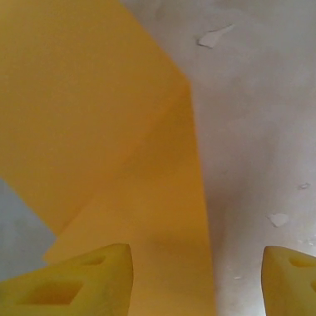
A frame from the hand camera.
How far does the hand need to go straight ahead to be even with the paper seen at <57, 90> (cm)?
Still 7.5 centimeters.
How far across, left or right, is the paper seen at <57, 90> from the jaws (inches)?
Looks like 2.5 inches to the left.
